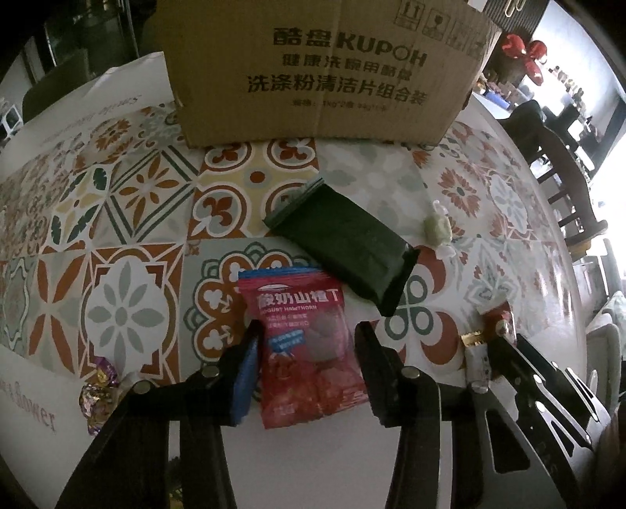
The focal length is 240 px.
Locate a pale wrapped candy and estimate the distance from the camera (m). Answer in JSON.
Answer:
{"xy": [439, 226], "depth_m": 0.155}

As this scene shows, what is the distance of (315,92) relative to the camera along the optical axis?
0.438 feet

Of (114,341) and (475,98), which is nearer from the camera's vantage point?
(114,341)

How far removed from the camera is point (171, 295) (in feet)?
0.411

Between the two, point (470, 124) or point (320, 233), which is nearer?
point (320, 233)

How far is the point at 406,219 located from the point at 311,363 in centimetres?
12.1

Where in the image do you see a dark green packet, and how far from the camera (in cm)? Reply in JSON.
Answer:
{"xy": [344, 242], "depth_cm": 14.0}

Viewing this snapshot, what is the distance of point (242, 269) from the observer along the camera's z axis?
0.449ft

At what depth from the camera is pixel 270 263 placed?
0.459ft

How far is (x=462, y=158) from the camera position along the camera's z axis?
0.692ft

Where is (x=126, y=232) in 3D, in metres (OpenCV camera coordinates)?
(-0.132, -0.024, 0.135)

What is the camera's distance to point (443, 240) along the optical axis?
0.152 m

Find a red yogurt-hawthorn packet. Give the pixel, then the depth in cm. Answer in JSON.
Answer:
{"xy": [308, 344], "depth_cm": 11.1}

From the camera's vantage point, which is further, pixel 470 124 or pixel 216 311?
pixel 470 124

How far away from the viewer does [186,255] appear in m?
0.135

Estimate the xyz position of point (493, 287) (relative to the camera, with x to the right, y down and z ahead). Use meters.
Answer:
(0.150, 0.018, 0.155)

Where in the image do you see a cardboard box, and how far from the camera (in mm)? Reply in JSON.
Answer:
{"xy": [321, 71], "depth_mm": 117}

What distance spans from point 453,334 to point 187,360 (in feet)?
0.546

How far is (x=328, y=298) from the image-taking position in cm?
12.5

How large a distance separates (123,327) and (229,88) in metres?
0.166

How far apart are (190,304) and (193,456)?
97 mm
